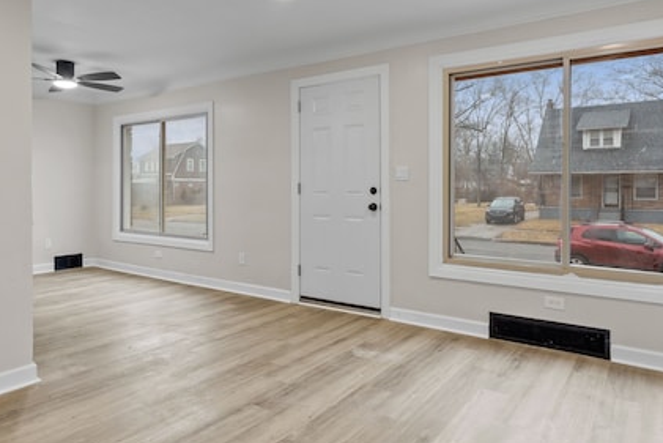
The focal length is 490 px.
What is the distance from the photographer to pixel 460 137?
4.01m

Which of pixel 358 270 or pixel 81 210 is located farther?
pixel 81 210

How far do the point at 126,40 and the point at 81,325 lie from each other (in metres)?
2.44

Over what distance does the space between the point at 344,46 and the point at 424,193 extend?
58.9 inches

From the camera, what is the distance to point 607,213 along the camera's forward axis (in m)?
3.47

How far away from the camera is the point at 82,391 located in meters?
2.68

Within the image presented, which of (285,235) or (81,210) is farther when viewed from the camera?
(81,210)

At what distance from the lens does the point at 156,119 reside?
5.98 metres

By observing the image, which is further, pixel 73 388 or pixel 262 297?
pixel 262 297

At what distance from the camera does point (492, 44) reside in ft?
12.2

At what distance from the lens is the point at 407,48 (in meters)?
4.09

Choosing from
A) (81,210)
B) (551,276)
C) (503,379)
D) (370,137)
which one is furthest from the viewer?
(81,210)

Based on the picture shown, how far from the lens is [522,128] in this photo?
378 cm

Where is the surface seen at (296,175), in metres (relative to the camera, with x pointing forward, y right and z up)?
(4.78, -0.35, 0.45)

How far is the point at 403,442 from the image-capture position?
2267mm

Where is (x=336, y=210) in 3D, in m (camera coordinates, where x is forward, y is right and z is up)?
(4.57, 0.04, 0.11)

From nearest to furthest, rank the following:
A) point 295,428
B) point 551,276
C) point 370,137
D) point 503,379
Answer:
1. point 295,428
2. point 503,379
3. point 551,276
4. point 370,137

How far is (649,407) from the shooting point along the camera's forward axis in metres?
2.70

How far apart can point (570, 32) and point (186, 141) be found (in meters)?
4.25

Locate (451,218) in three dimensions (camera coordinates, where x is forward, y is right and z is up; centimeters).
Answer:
(404, 96, 3)

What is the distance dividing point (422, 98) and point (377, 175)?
0.75m

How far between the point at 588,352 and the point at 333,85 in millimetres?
2905

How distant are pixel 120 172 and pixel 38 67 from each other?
2.10 m
